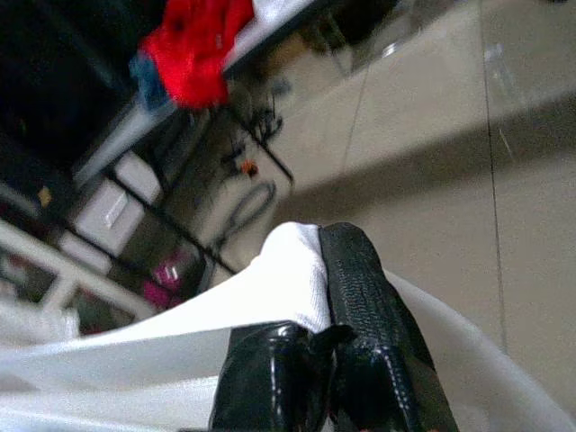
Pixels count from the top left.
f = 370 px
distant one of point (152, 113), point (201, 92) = Point (152, 113).
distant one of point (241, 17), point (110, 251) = Point (110, 251).
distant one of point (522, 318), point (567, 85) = Point (567, 85).
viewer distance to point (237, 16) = 27 inches.
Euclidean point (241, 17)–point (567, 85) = 35 inches.
